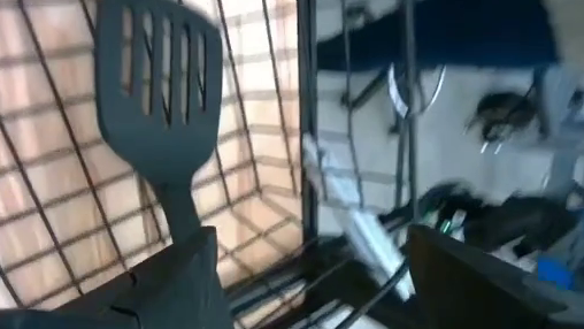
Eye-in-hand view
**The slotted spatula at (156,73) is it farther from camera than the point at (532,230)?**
no

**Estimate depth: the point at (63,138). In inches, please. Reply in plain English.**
Somewhere near 8.1 in.

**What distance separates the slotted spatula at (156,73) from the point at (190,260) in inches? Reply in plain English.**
Roughly 7.0 in.

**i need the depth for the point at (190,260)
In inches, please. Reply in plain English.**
3.1 in from the camera.

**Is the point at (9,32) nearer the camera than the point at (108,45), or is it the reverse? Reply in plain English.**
the point at (9,32)

